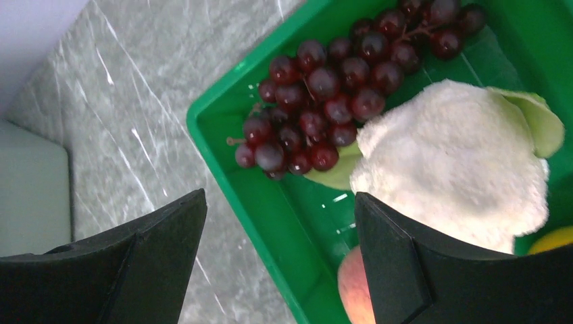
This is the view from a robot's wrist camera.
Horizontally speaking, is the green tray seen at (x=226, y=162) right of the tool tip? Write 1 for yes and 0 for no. 0
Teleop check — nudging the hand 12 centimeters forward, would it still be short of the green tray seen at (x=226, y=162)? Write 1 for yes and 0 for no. 0
